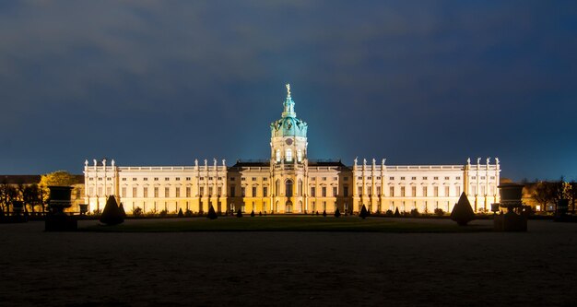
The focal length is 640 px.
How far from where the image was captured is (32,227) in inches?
1598

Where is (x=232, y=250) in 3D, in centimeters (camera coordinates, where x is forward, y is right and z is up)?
(2008, -175, -303)

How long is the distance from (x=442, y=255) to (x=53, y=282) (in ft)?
33.7

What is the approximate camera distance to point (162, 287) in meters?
11.6

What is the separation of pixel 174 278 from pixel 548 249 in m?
12.6

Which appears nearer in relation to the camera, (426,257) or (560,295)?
(560,295)

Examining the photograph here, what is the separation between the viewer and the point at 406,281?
12.2 metres

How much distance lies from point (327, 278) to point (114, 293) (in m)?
4.15

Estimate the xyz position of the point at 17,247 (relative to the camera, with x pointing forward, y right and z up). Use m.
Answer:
(21.53, -9.12, -3.16)

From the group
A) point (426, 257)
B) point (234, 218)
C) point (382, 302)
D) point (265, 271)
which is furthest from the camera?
point (234, 218)

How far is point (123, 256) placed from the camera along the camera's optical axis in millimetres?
17641

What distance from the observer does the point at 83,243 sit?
76.6 ft

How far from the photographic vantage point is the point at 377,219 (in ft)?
192

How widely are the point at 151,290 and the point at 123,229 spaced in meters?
25.9

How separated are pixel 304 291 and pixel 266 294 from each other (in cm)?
70

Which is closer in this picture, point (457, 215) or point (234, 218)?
point (457, 215)

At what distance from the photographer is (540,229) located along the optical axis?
35656 millimetres

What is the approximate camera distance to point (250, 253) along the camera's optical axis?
1891cm

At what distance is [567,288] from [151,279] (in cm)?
773

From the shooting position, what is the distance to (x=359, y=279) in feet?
41.2

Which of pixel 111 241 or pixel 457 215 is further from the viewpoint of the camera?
pixel 457 215

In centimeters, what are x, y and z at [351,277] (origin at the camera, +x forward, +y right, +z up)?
(1283, 126, -249)

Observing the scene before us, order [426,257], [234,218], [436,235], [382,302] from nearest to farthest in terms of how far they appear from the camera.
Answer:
[382,302] < [426,257] < [436,235] < [234,218]
